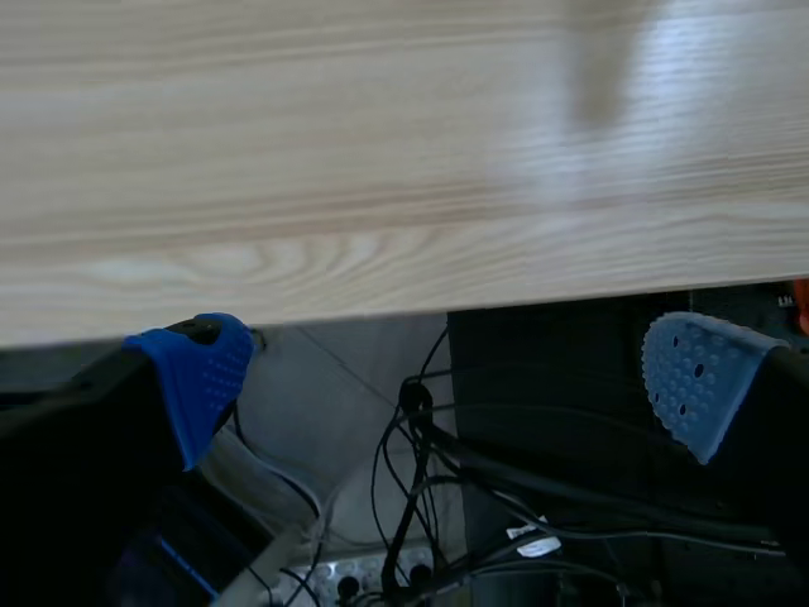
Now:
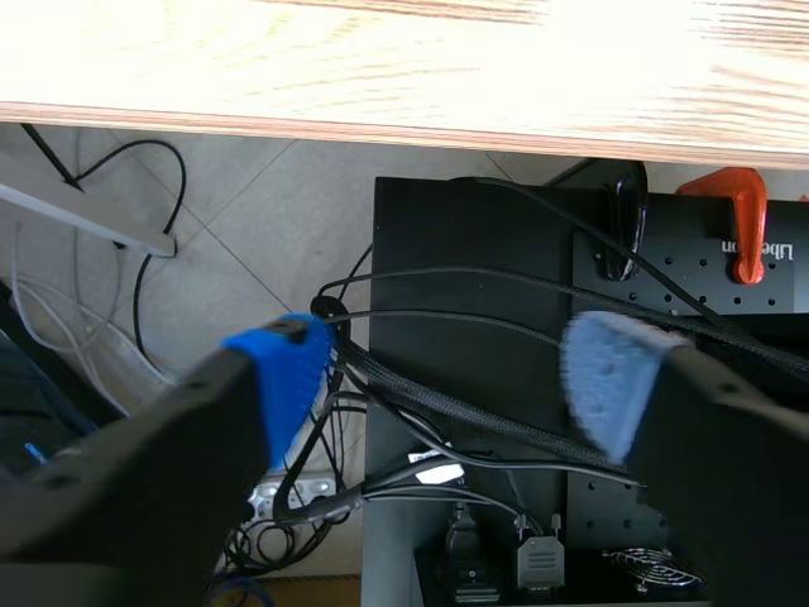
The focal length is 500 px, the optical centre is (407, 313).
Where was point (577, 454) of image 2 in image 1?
[668, 520]
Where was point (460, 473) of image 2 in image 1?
[558, 545]
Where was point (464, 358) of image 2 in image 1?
[546, 436]
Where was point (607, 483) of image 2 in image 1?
[703, 547]
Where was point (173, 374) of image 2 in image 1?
[270, 459]
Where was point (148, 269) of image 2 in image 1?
hidden
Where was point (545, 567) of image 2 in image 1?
out of view
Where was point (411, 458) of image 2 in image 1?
[510, 533]
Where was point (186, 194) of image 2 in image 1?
hidden
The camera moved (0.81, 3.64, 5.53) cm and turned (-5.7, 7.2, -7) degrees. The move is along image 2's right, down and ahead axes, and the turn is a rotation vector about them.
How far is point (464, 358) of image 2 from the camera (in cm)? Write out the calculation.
In image 1: (546, 436)
Lens distortion: small
Without the rotation = (546, 436) rotated by (5.7, -7.2, 7) degrees = (466, 394)
Shift in y = 394 - 358 = 36 px
Pixels from centre = 394 - 313 = 81 px
Depth = (focal length * move down - pixels from centre * move ahead) / shift = (500 * 3.64 - 81 * 5.53) / 36 = (1820 - 447.93) / 36 = 1372.07 / 36 = 38.1 cm
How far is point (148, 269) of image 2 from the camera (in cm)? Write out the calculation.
In image 1: hidden, so can't triangulate
Depth ~ 84.8 cm
